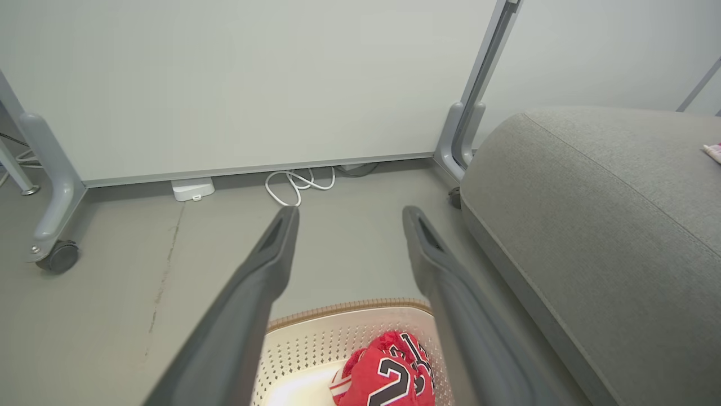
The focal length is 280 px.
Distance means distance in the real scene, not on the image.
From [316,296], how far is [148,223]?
434 mm

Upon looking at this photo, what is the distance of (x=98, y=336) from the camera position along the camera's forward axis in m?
0.43

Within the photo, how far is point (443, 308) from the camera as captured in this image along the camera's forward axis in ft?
0.22

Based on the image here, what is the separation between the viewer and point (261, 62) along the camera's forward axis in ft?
1.81

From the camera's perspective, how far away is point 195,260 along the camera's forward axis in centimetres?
56.5

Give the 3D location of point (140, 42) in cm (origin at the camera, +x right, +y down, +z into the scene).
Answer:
(-38.9, -26.9, 46.6)

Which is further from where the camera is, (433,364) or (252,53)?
(252,53)

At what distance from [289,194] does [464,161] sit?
1.779 feet

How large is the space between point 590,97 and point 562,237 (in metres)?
0.80

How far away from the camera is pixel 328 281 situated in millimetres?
569

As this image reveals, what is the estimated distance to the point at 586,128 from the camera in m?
0.45

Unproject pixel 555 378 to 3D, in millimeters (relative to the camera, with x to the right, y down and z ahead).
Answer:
(344, 324, 468)

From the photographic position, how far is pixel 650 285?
31.0cm

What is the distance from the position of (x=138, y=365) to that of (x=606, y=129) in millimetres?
843

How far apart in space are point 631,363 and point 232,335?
1.617 ft

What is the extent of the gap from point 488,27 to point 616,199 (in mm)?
505

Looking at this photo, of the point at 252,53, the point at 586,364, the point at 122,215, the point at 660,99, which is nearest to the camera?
the point at 586,364

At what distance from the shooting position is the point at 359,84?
0.65 m

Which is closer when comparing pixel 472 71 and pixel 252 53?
pixel 252 53

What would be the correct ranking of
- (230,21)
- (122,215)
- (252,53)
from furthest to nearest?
(122,215), (252,53), (230,21)

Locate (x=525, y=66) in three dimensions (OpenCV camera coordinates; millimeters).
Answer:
(461, -358, 758)

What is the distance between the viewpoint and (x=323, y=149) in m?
0.74

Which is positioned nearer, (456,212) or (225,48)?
(225,48)
